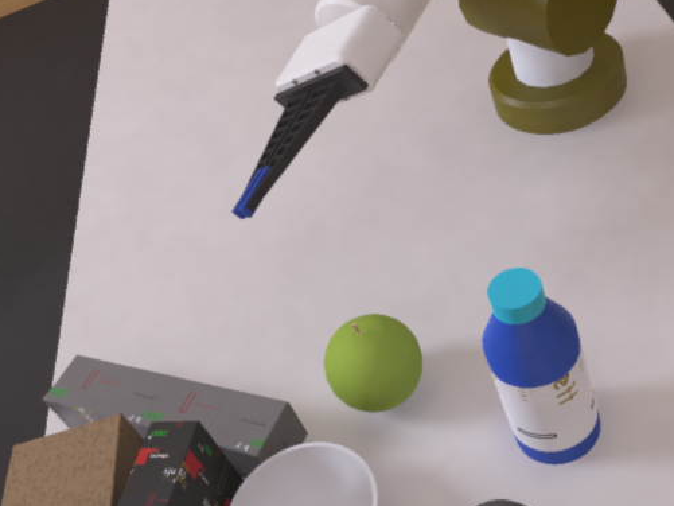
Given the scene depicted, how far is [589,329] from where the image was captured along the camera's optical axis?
64.5 cm

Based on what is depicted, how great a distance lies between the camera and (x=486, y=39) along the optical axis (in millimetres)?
939

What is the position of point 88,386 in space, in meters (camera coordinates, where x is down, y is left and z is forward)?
(0.101, 0.187, 0.716)

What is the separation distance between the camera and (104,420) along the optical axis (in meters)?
0.656

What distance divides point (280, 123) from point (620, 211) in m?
0.267

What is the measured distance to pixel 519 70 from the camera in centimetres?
80.1

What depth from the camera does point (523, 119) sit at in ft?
2.623

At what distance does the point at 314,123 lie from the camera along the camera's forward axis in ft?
2.188

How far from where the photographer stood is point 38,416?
5.683 feet

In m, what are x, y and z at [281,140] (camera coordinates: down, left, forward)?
(-0.082, 0.040, 0.688)

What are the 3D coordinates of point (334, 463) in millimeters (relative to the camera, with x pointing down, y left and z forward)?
(137, 2, 614)

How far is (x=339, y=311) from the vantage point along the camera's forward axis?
2.425 feet

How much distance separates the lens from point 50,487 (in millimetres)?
629
